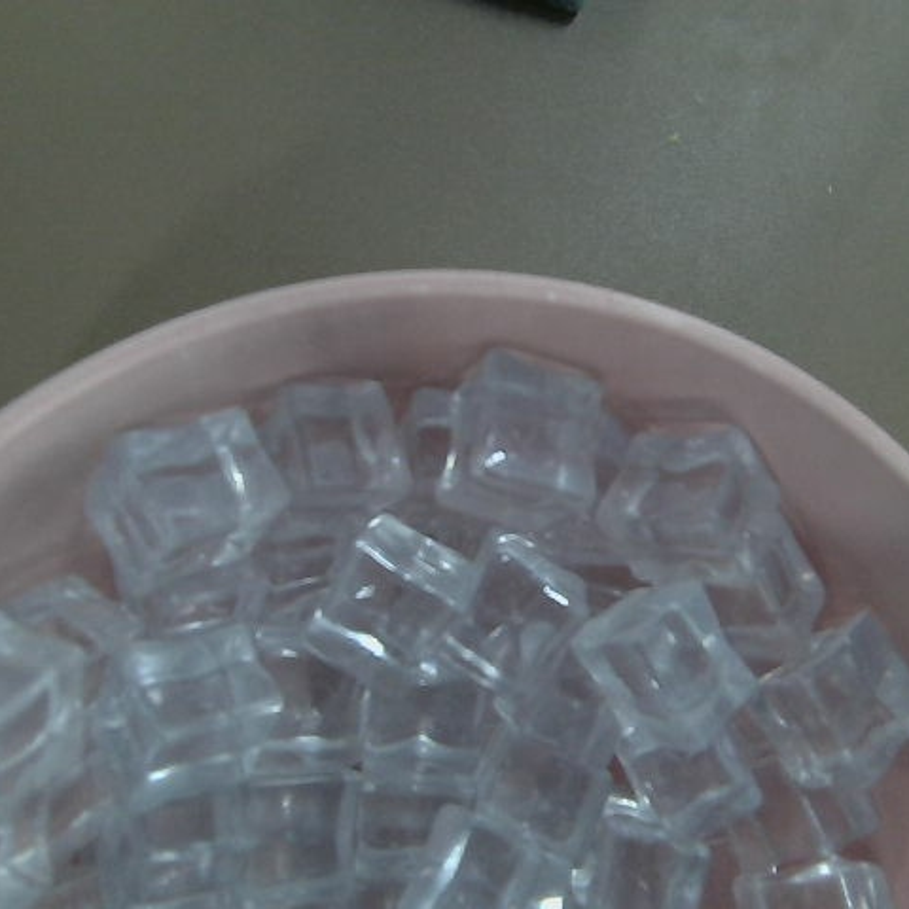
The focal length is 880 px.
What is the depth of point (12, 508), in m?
0.127
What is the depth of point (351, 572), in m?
0.153
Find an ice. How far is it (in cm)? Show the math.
Location: (180, 497)
Opposite edges: (97, 527), (271, 463)
Span in pixels = √((271 - 97)² + (527 - 463)²) = 185 px
Physical span ≈ 2.8 cm
Distance from the camera = focal length × physical span / span in pixels = 880 × 2.8 / 185 = 13.3 cm
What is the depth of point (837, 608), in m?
0.159
